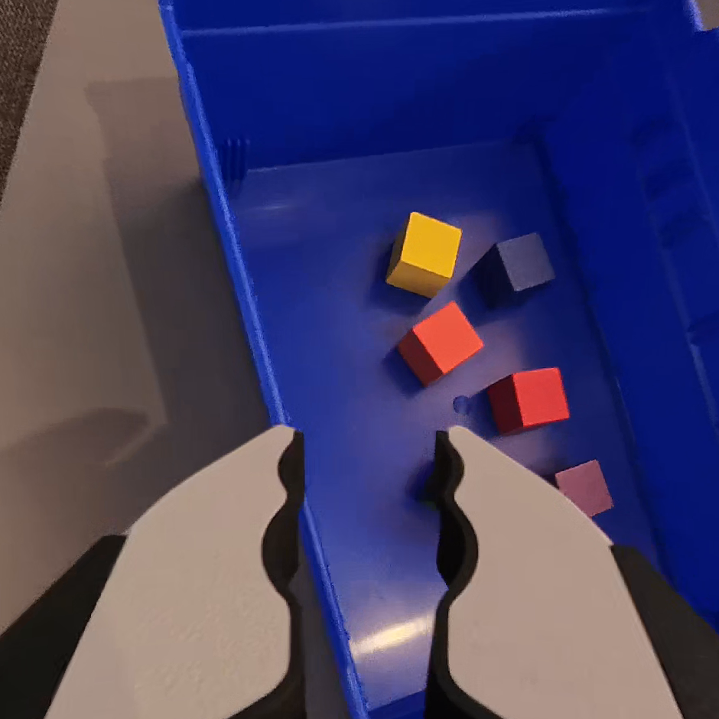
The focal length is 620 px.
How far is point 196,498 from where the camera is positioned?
0.329ft

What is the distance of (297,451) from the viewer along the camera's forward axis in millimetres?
118

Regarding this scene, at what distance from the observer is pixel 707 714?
6.2 cm

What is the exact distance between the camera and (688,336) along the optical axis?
0.286 m

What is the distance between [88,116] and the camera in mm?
301

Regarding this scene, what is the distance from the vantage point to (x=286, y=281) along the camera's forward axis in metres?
0.299

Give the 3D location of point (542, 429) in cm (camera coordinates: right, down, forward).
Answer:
(9.4, 3.9, 30.9)

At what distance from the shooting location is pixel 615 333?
0.325m

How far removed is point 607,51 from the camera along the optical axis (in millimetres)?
306

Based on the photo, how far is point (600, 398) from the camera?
12.71 inches
